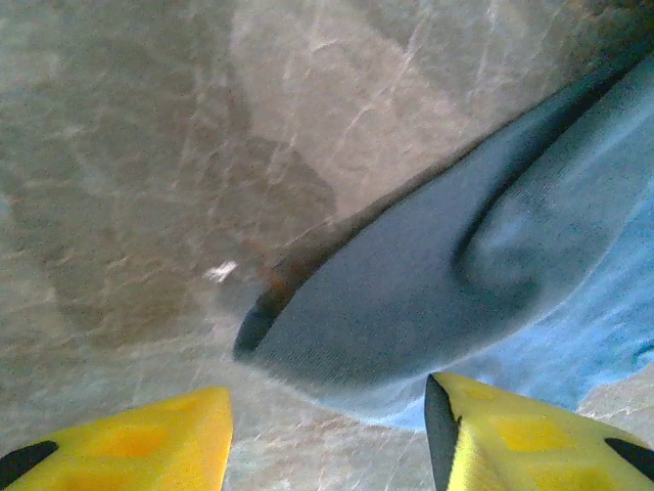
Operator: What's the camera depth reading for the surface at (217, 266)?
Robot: approximately 9.1 cm
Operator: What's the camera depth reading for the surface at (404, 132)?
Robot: approximately 9.3 cm
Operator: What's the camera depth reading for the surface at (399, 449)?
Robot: approximately 15.3 cm
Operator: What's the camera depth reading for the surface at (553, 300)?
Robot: approximately 12.2 cm
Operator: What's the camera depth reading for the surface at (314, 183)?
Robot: approximately 9.1 cm
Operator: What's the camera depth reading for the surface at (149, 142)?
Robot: approximately 7.5 cm
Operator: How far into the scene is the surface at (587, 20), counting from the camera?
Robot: approximately 9.8 cm
